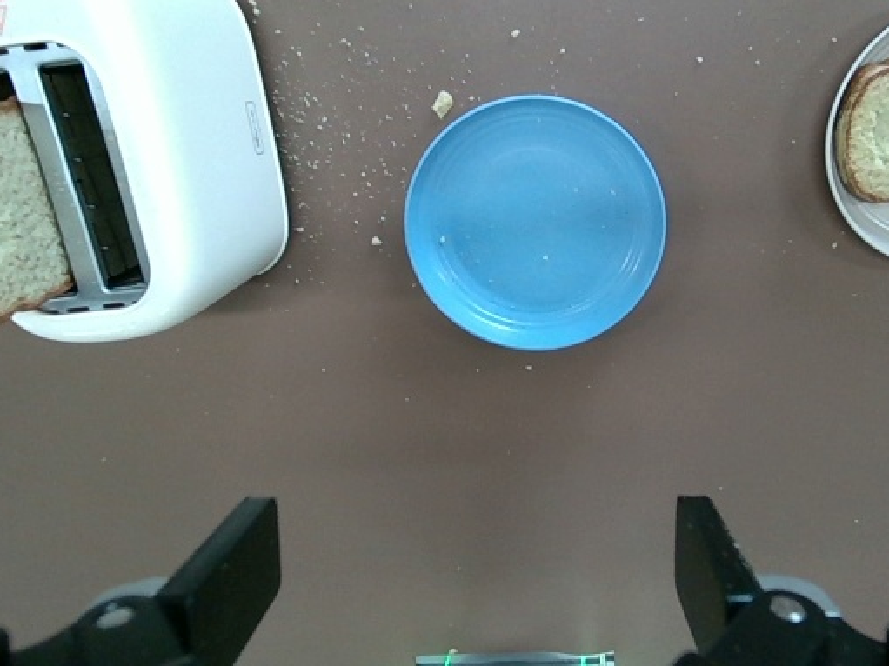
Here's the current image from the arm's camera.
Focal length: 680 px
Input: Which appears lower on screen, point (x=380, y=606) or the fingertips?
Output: In the photo, point (x=380, y=606) appears lower than the fingertips.
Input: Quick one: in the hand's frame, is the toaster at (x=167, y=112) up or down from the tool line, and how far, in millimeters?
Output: It's 124 mm up in the gripper's frame.
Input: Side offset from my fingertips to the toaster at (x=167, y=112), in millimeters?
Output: Around 189 mm left.
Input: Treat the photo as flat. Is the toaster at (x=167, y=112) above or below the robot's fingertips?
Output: In the photo, the toaster at (x=167, y=112) is above the robot's fingertips.
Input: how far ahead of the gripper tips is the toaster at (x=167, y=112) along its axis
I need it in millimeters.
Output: That'd be 223 mm.
